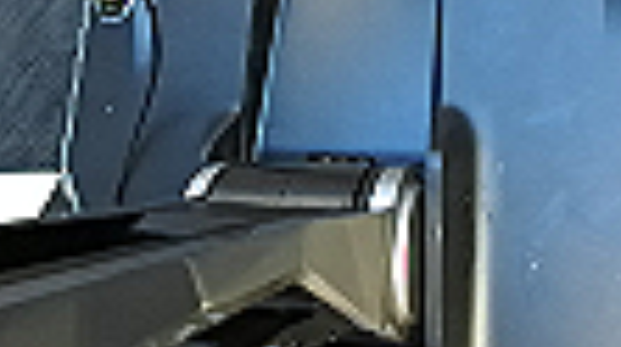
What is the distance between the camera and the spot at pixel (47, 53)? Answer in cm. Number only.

99.2

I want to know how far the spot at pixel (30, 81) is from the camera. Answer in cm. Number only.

101.8

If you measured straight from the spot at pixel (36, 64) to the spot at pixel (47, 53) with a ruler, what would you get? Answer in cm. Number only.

3.7

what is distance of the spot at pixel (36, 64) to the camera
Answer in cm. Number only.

100.7

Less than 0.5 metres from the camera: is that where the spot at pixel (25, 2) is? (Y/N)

N

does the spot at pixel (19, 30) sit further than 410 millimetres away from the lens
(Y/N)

Y

